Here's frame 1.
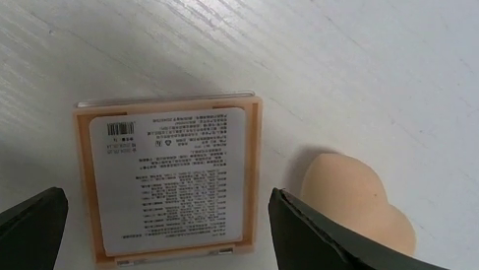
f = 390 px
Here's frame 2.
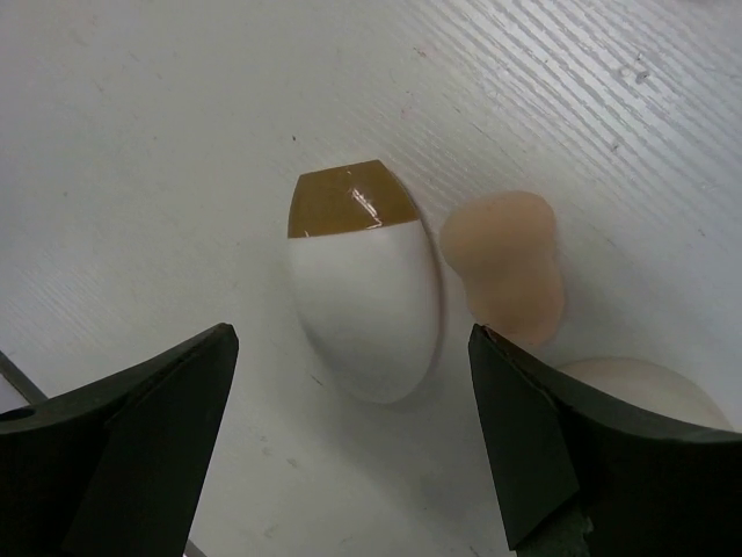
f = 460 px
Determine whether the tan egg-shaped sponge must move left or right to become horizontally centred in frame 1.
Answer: left
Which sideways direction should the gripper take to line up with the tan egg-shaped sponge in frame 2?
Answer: right
